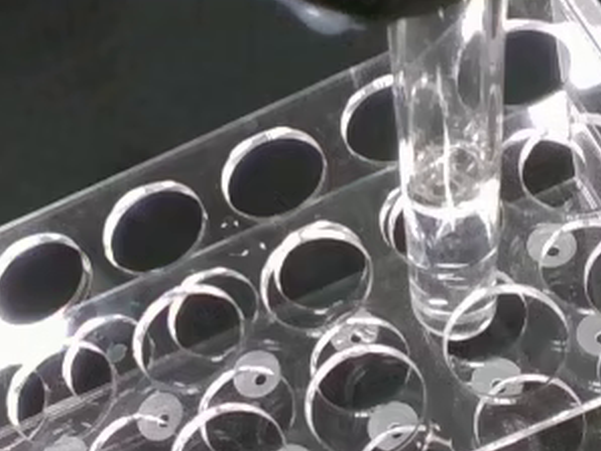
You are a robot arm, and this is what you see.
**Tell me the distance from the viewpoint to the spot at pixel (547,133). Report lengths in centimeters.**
23.0

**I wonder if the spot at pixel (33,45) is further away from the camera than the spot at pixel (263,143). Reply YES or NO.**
YES

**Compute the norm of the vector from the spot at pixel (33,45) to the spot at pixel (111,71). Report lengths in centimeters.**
3.0

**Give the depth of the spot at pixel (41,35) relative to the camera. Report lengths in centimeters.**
36.4

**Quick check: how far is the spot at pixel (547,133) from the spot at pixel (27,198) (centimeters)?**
15.7

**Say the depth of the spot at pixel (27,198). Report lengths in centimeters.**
33.2

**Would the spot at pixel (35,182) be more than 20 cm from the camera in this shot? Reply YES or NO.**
YES

